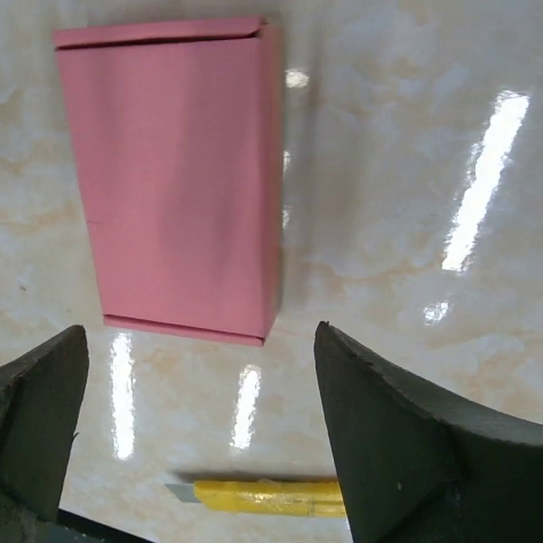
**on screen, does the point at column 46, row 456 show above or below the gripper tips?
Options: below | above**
below

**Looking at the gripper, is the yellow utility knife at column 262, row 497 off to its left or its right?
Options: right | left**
right

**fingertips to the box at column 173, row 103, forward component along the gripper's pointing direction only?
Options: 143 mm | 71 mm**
71 mm

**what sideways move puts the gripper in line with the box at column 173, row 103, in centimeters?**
left 1.1 cm

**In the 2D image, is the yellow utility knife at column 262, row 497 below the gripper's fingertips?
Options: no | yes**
yes

